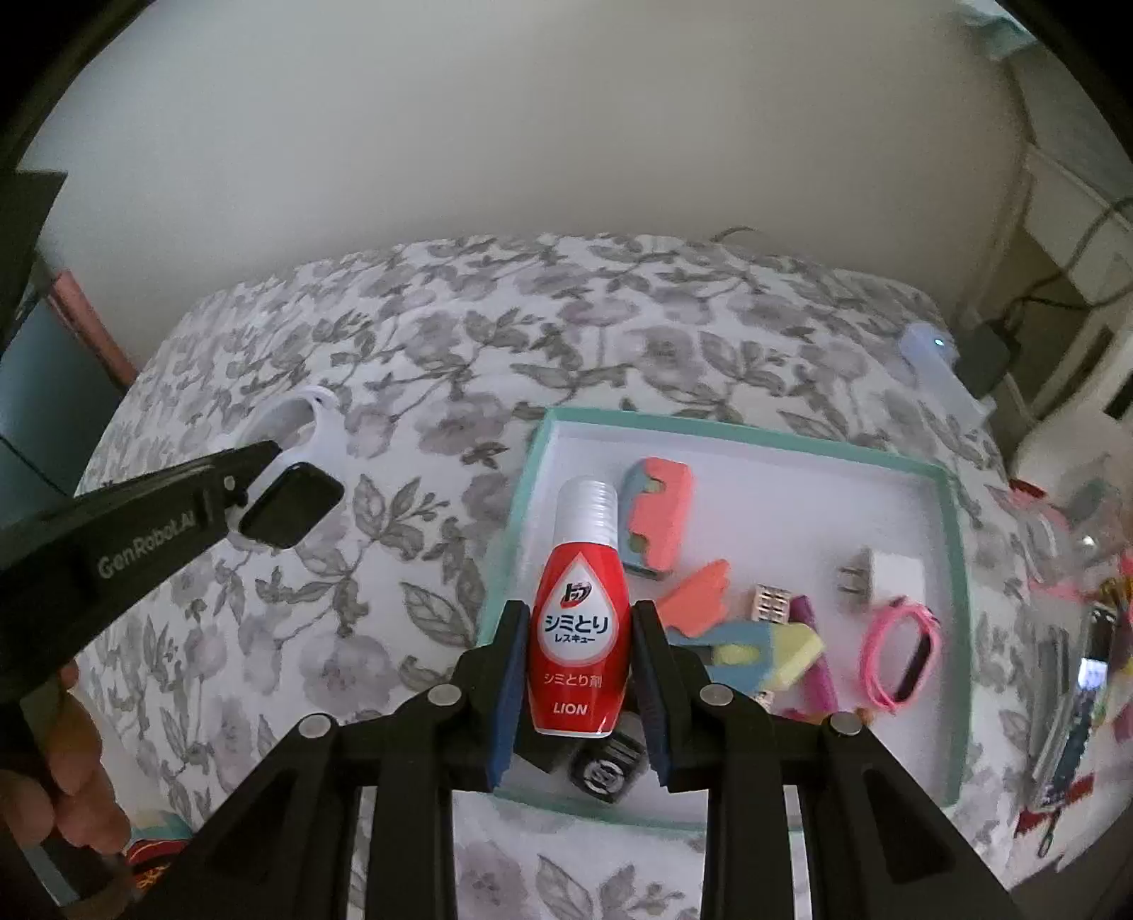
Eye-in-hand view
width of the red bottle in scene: 2.5 centimeters
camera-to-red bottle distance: 11.0 centimeters
